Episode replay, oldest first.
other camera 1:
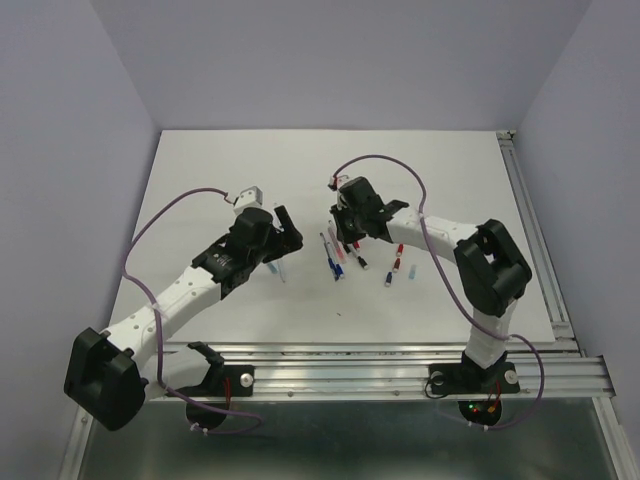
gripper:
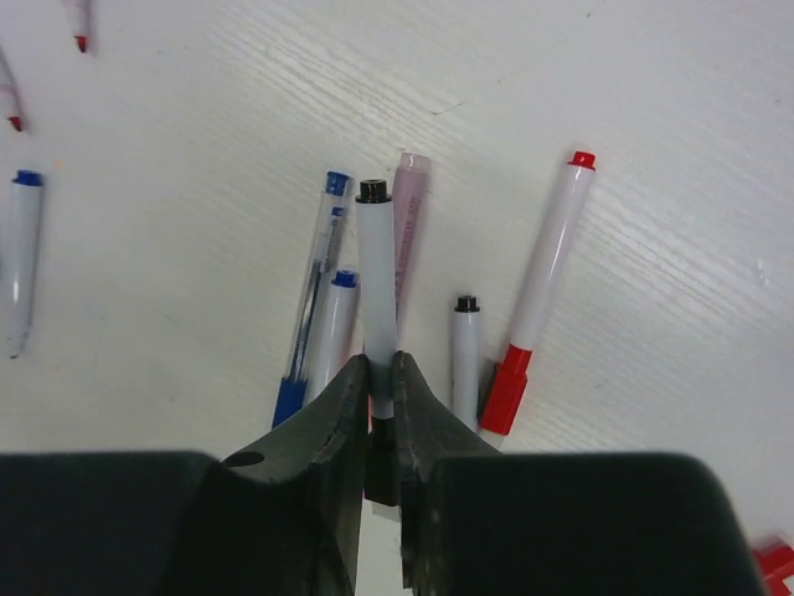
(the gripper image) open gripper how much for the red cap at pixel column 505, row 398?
12 mm.
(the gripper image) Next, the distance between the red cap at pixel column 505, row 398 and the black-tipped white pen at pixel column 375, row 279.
78 mm.
